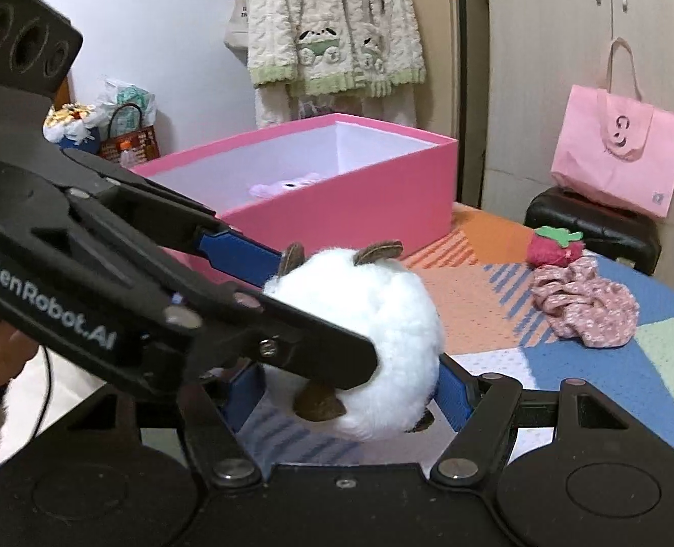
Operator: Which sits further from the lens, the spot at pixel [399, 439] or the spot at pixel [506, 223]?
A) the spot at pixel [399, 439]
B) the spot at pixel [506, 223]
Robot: B) the spot at pixel [506, 223]
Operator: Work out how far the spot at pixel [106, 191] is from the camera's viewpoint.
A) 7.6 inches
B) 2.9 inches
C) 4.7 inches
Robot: C) 4.7 inches
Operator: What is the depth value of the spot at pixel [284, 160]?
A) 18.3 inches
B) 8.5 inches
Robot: A) 18.3 inches
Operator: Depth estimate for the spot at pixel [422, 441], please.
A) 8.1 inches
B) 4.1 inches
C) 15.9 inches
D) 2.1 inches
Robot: A) 8.1 inches
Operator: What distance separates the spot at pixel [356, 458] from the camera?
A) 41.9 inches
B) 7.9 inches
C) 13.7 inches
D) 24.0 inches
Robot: B) 7.9 inches
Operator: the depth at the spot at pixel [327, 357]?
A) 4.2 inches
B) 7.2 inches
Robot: A) 4.2 inches
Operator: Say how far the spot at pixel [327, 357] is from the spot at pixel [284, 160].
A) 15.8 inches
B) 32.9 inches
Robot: A) 15.8 inches
